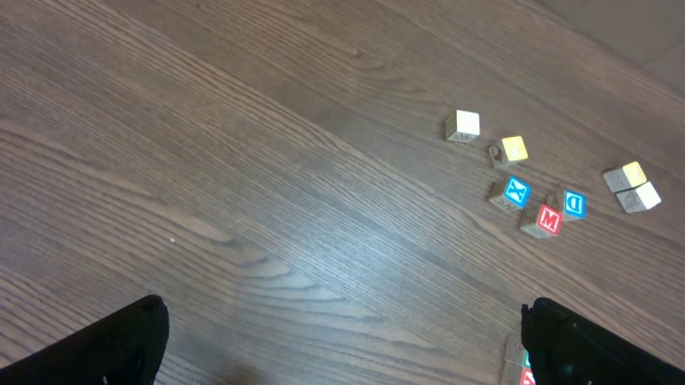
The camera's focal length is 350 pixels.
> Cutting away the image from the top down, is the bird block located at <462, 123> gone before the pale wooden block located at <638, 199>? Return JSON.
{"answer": "yes"}
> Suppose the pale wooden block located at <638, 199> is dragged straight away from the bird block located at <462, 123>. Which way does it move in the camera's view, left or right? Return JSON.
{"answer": "right"}
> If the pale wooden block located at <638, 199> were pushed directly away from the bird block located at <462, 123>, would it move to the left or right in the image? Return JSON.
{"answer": "right"}
